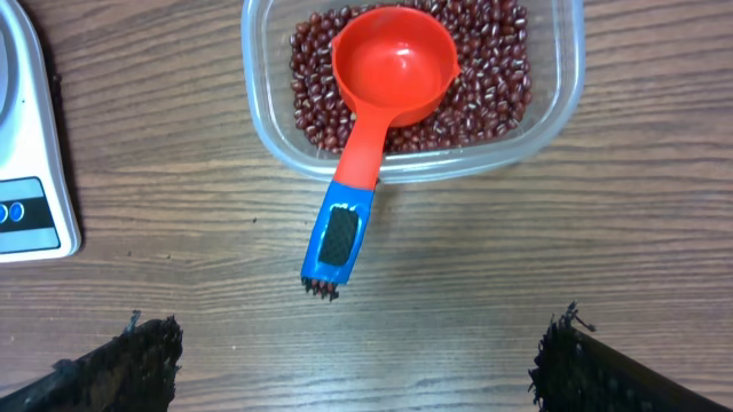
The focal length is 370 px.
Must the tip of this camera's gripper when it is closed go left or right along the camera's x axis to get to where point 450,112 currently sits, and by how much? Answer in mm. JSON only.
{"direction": "right", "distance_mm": 50}

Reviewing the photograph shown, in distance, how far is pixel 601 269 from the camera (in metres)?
0.239

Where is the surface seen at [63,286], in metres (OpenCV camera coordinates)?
(-0.242, 0.067, 0.297)

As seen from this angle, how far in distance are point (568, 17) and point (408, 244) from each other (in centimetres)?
15.5

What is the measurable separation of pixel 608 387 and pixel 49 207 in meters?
0.343

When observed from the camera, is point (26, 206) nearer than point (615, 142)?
No

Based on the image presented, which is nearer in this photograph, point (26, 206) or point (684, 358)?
point (684, 358)

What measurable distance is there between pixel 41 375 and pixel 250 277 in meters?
0.209

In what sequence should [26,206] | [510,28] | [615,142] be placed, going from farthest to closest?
[26,206] > [615,142] > [510,28]

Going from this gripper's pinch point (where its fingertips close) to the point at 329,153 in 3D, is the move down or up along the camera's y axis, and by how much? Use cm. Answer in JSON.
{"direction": "up", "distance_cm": 6.5}

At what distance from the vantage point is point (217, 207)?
0.272 meters

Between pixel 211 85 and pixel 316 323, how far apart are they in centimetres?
18.7

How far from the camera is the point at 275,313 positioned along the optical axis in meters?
0.274

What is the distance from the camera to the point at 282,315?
273 mm

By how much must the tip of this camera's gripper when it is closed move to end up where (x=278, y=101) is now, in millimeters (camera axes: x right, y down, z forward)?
(-45, -90, 105)

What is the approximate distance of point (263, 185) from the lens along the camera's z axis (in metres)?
0.265

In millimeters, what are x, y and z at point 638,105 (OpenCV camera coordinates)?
(169, -61, 227)

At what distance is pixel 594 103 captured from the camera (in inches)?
9.06

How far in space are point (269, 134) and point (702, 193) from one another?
0.853ft

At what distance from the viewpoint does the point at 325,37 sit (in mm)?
218

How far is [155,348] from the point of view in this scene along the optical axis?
0.084 meters

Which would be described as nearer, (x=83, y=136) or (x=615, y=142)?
(x=615, y=142)

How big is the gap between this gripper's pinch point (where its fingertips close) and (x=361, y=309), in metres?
0.174

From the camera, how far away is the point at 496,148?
0.176 m

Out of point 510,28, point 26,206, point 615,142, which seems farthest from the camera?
point 26,206

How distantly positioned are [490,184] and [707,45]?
14.7 cm

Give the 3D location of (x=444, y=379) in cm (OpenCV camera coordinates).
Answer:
(5.7, 12.3, 26.1)
